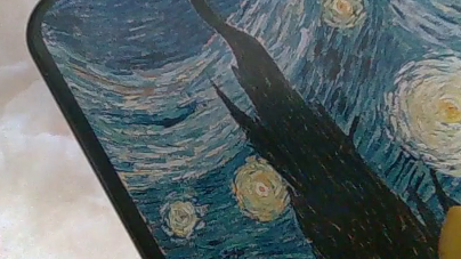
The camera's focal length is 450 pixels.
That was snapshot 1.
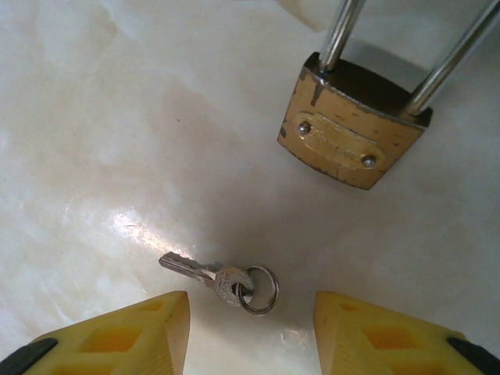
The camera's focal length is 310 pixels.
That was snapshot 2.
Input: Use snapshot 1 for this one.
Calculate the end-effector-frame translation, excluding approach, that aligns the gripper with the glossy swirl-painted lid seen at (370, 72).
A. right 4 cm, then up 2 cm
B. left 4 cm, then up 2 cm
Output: A
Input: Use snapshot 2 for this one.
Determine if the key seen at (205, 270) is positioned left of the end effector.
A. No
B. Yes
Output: B
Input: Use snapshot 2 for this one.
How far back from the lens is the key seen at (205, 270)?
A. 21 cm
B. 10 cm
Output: B
